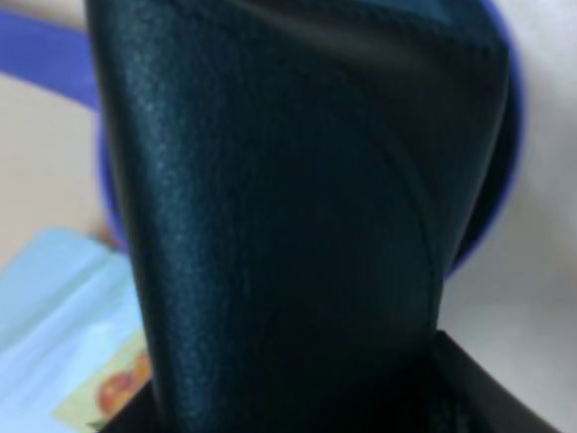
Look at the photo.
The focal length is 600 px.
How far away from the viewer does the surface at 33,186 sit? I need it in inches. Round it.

9

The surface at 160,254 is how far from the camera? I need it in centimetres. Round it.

8

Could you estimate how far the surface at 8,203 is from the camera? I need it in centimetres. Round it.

23

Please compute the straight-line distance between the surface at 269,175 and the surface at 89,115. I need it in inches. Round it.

7

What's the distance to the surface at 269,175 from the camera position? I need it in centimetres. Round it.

8

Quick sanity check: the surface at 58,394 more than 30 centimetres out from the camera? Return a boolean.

False

